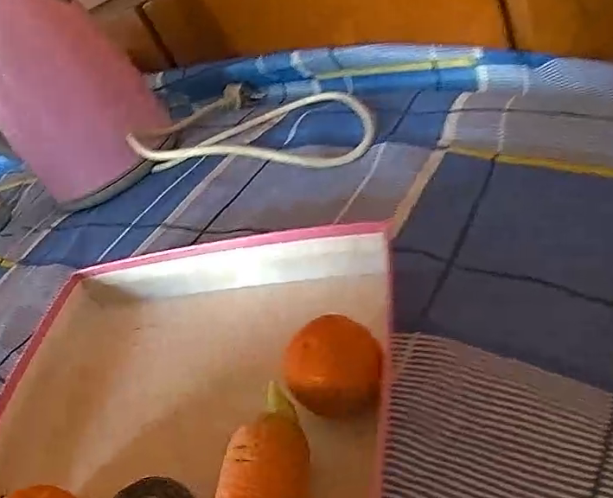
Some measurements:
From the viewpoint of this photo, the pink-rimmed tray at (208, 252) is two hundred seventy-seven millimetres away.
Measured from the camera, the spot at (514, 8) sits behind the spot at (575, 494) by two hundred forty-six millimetres.
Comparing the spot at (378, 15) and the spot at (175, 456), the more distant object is the spot at (378, 15).
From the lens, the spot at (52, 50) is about four hundred four millimetres away.
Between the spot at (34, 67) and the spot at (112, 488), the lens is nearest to the spot at (112, 488).
